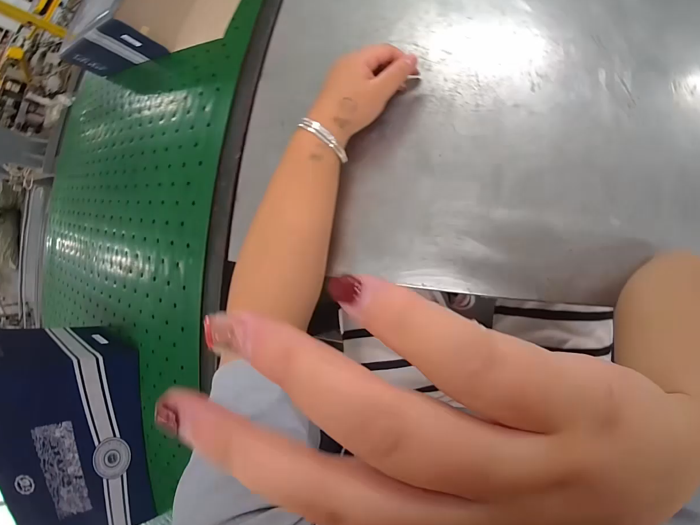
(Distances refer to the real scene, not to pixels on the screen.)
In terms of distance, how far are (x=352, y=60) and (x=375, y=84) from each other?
0.039 meters

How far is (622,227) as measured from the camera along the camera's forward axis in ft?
0.854

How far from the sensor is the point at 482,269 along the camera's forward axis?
0.319 m

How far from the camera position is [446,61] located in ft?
1.115

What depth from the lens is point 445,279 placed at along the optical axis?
1.086 feet

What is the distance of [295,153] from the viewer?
0.326m

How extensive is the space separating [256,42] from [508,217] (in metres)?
0.430

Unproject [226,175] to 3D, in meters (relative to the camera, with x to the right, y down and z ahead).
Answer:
(-0.165, -0.113, 0.439)

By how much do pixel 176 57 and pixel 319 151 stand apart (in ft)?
1.511

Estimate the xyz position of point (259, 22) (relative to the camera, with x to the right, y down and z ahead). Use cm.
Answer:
(-15.0, -37.4, 44.6)

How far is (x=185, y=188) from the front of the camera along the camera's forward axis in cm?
47.3

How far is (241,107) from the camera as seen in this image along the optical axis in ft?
1.437

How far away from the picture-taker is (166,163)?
50.0 cm

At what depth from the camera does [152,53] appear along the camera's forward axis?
0.531 meters

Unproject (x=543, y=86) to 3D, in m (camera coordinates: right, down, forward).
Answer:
(0.203, -0.185, 0.297)
